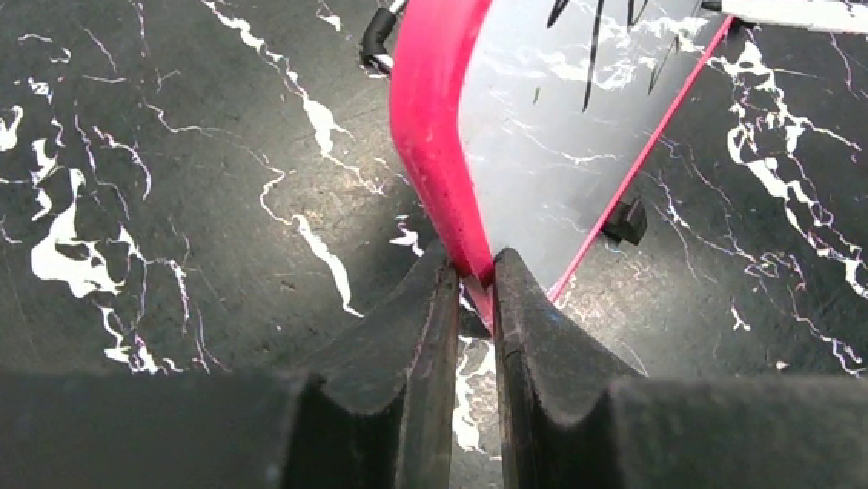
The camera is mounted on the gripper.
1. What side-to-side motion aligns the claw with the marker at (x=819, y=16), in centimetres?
Right: 11.1 centimetres
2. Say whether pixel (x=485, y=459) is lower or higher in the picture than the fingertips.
Lower
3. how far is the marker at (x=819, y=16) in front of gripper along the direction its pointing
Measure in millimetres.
~95 millimetres
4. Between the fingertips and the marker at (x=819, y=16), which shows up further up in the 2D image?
The marker at (x=819, y=16)
